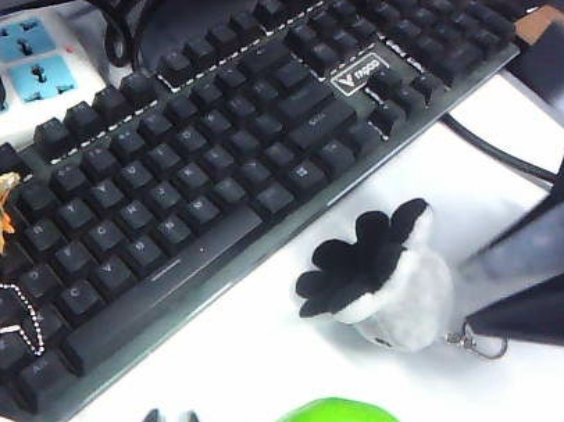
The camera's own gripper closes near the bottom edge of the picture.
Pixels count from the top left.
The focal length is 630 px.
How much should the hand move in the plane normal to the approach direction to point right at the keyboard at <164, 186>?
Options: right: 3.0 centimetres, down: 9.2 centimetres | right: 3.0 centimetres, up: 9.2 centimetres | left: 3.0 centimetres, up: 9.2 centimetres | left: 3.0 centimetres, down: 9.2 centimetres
left: 3.0 centimetres, down: 9.2 centimetres
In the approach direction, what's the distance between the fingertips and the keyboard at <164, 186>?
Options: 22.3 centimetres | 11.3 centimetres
22.3 centimetres
